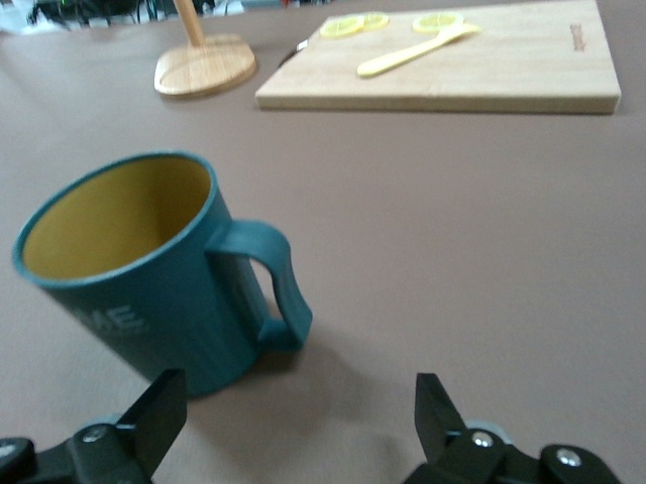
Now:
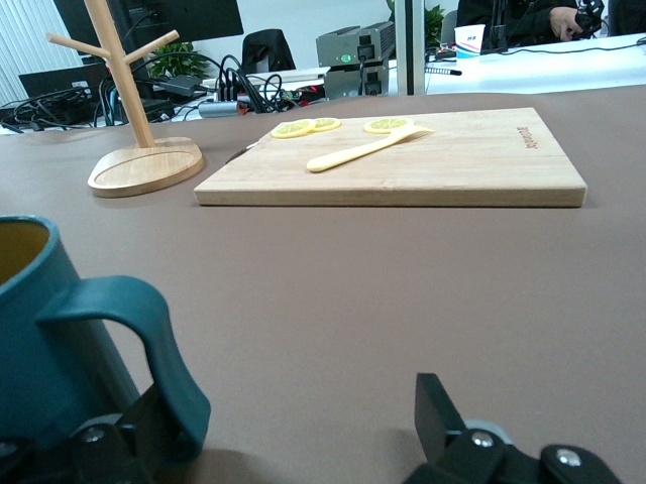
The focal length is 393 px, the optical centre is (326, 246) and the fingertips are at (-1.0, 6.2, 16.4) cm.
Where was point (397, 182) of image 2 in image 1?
[441, 88]
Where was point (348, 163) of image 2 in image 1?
[397, 68]
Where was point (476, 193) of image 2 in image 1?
[515, 101]
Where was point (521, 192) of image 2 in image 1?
[557, 100]
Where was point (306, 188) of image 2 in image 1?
[357, 94]
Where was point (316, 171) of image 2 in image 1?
[366, 77]
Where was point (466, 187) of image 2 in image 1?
[506, 94]
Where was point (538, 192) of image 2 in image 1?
[574, 100]
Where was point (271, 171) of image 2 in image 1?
[323, 76]
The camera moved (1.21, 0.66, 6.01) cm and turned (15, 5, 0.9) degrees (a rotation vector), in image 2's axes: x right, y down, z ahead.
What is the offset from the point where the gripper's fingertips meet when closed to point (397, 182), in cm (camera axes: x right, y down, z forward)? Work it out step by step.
In image 1: (441, 88)
Lens distortion: small
Without the rotation = (441, 88) rotated by (-15, -5, -0.9) degrees = (397, 199)
Disparity in y = 199 − 182 = 17 px
Pixels from centre = 199 − 246 = -47 px
Depth = (focal length × move down − pixels from centre × move ahead) ÷ disparity = (393 × 0.66 − (-47) × 6.01) ÷ 17 = (259.38 − (-282.47)) ÷ 17 = 541.85 ÷ 17 = 31.9 cm
Right of the camera = (x − centre x) × depth ÷ focal length = (397 − 326) × 31.9 ÷ 393 = 5.8 cm
Down from the camera = (y − centre y) × depth ÷ focal length = (182 − 246) × 31.9 ÷ 393 = -5.2 cm
Offset = (right, down, depth) − fingertips = (5.8, -5.2, 31.9) − (-1.0, 6.2, 16.4) = (6.8, -11.4, 15.5) cm
Between the fingers? no
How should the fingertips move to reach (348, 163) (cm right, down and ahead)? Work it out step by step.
In image 1: (397, 68)
Lens distortion: small, but the parallax is too slight for a reliable depth
Depth by eye ≈ 37.4 cm
Right of the camera = (x − centre x) × depth ÷ focal length = (348 − 326) × 37.4 ÷ 393 = 2.1 cm
Down from the camera = (y − centre y) × depth ÷ focal length = (163 − 246) × 37.4 ÷ 393 = -7.9 cm
Offset = (right, down, depth) − fingertips = (2.1, -7.9, 37.4) − (-1.0, 6.2, 16.4) = (3.1, -14.1, 21.0) cm
Between the fingers? no
